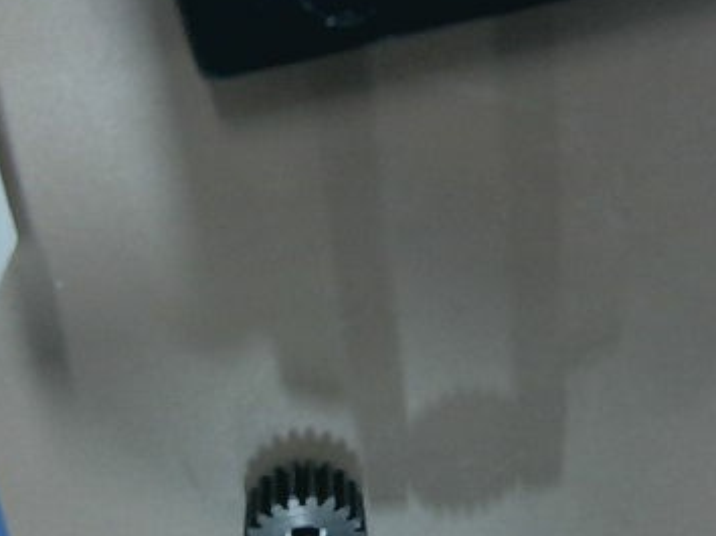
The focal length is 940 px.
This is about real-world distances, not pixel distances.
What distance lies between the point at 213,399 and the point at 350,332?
1.01 inches

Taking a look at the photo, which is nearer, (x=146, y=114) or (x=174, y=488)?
(x=146, y=114)

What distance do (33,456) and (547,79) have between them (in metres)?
0.103

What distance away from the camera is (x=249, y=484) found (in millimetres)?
163

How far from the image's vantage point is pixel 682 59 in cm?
13.9

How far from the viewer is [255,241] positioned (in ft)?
0.479

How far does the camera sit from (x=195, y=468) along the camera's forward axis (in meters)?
0.161

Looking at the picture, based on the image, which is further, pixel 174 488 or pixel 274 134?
pixel 174 488

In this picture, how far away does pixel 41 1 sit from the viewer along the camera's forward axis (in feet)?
0.429

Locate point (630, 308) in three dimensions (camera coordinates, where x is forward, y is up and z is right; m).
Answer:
(0.155, -0.007, 0.046)

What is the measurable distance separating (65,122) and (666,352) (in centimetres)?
10.4

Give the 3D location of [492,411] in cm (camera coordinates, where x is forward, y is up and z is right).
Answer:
(16.1, -2.5, 2.3)

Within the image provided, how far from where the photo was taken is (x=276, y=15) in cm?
12.3

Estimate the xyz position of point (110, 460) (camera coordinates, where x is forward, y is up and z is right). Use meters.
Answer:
(0.160, -0.032, -0.042)

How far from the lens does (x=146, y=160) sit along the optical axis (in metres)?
0.140

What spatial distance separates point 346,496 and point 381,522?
0.014m

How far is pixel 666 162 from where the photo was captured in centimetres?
14.5

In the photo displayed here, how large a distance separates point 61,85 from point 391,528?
0.308ft

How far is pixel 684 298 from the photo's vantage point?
15.5cm
